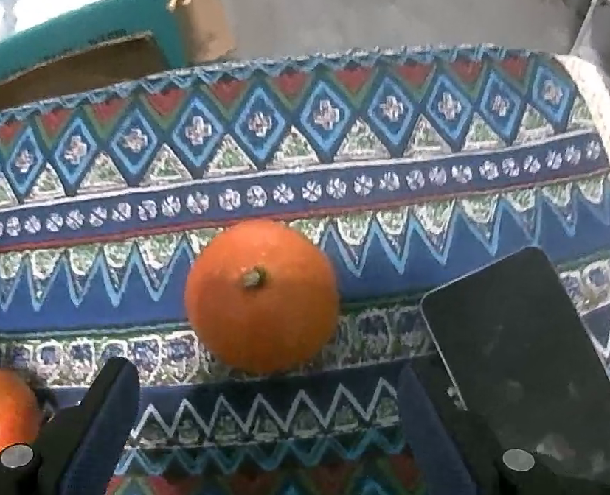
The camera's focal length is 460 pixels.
Query: Tell me the distance from the viewpoint to the surface at (16, 466).
Options: 0.228 metres | 0.435 metres | 0.063 metres | 0.120 metres
Result: 0.063 metres
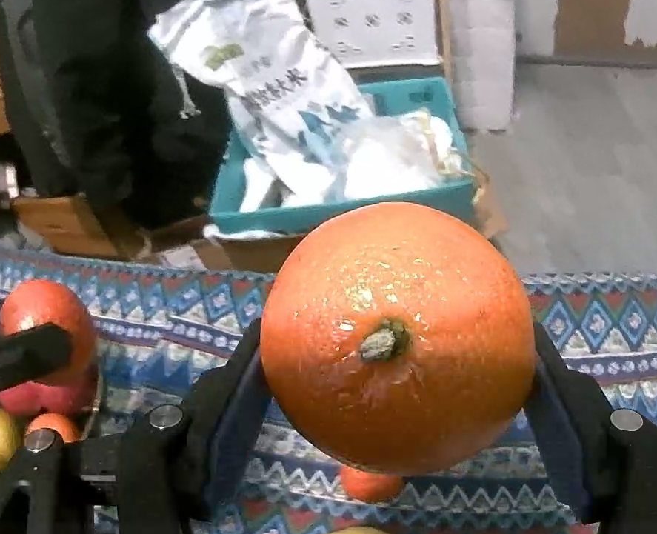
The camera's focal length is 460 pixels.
Query: Tell me the distance from the viewpoint to the surface at (516, 136).
Options: 1.644 metres | 1.141 metres | 2.367 metres
Result: 1.141 metres
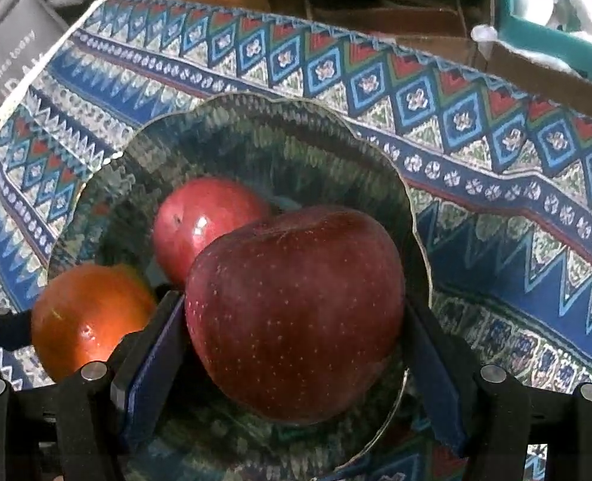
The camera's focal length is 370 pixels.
Query: Tell me the distance from the viewpoint to the surface at (546, 264).
Options: 0.352 metres | 0.160 metres
Result: 0.160 metres
